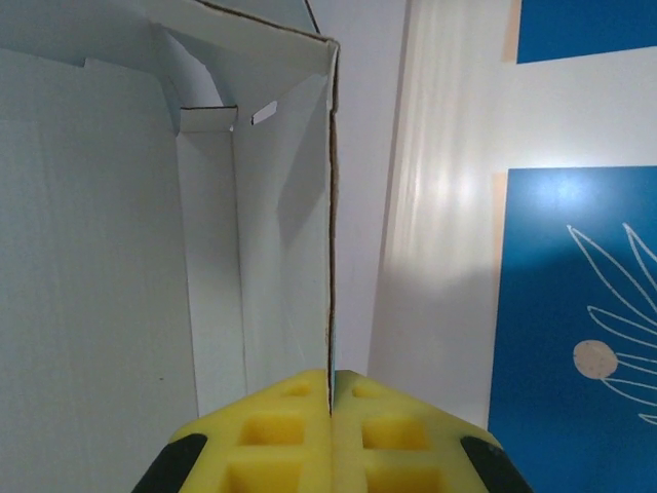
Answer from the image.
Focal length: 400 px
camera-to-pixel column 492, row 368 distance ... 41.6 centimetres.
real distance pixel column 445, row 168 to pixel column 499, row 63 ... 13.7 centimetres.
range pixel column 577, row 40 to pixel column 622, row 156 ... 14.0 centimetres.
